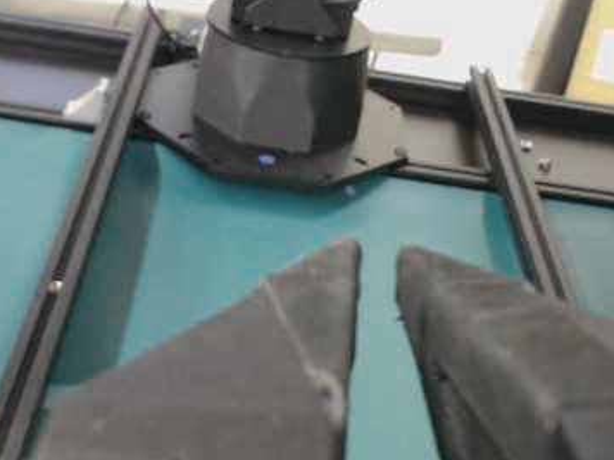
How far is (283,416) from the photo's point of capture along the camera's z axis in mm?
82

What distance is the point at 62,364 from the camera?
596 mm

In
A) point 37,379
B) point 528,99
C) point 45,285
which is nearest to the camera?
point 37,379

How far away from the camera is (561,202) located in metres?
0.860

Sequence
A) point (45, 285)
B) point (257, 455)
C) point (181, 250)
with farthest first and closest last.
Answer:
point (181, 250)
point (45, 285)
point (257, 455)

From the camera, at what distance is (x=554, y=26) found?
216.3 centimetres

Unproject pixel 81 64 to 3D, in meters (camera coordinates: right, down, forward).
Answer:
(-0.188, -0.138, 0.936)

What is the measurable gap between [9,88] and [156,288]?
0.285 metres

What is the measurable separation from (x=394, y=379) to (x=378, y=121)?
0.923 ft

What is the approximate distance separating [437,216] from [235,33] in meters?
0.195

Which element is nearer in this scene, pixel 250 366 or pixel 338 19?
pixel 250 366

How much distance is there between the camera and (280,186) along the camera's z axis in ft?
2.552

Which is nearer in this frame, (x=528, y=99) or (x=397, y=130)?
(x=397, y=130)

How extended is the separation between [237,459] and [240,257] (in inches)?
25.23

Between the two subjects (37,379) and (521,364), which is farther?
(37,379)

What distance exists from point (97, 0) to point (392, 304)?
0.537 meters

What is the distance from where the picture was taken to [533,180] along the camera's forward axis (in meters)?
0.862

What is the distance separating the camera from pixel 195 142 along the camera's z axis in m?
0.785

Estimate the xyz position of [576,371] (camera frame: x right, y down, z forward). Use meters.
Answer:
(0.022, 0.011, 0.091)

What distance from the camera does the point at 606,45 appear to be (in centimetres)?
212.0

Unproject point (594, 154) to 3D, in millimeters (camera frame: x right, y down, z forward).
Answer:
(239, -63, 931)

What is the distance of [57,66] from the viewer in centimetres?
92.4
